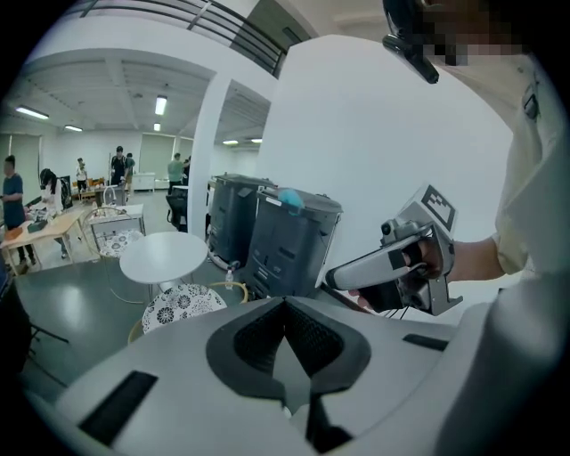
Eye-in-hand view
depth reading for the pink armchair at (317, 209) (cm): not visible
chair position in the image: (182, 305)
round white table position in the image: (163, 256)
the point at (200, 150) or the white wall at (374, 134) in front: white wall at (374, 134)
